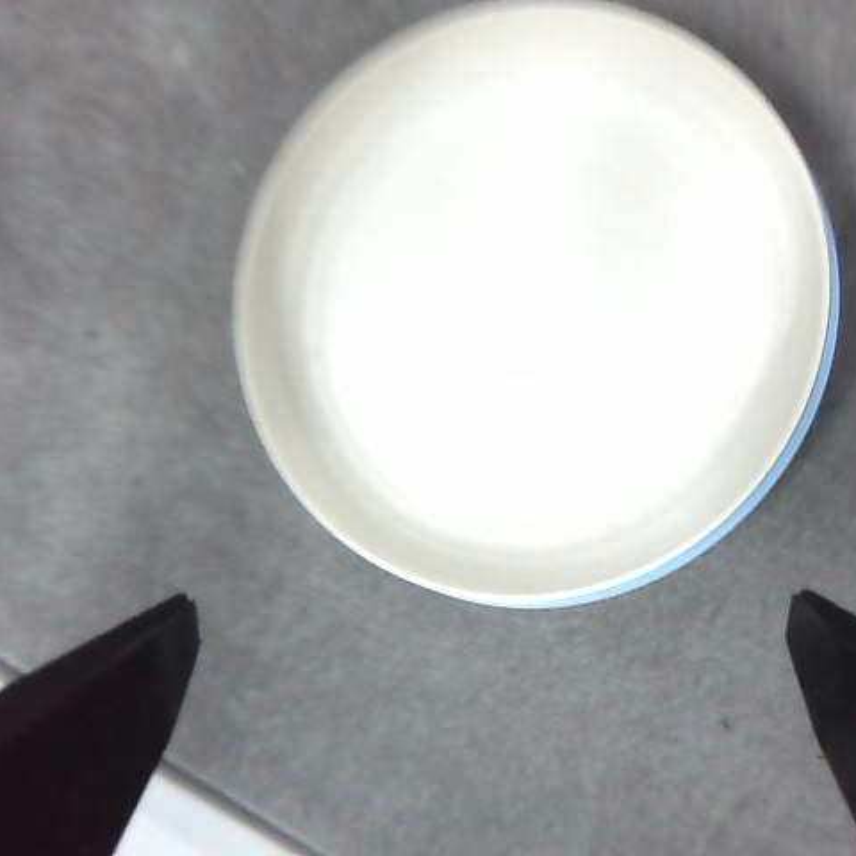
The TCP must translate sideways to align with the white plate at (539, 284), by 1.7 cm right.
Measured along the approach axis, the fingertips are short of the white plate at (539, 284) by 19.1 cm.
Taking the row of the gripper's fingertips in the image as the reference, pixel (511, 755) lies below it.
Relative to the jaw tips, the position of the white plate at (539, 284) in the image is higher.
